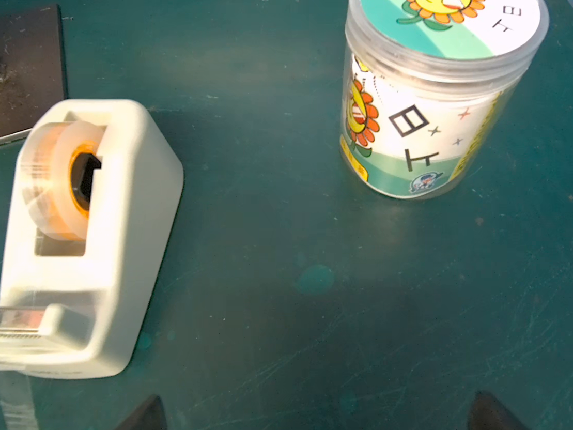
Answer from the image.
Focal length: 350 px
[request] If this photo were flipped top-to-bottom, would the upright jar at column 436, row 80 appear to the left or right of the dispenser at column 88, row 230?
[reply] right
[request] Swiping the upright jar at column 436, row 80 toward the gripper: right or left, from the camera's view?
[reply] left
